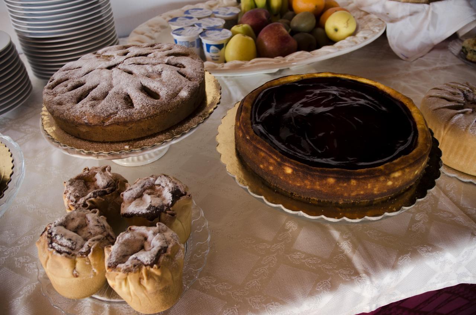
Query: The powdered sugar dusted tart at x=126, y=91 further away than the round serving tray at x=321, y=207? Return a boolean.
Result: true
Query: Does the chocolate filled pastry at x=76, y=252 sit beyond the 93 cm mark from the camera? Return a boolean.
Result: false
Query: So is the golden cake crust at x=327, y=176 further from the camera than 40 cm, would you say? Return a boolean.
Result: true
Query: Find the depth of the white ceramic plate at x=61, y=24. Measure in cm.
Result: 95.7
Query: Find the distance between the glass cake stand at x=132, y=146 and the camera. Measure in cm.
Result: 70.2
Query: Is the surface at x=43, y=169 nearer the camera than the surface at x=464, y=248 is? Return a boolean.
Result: false
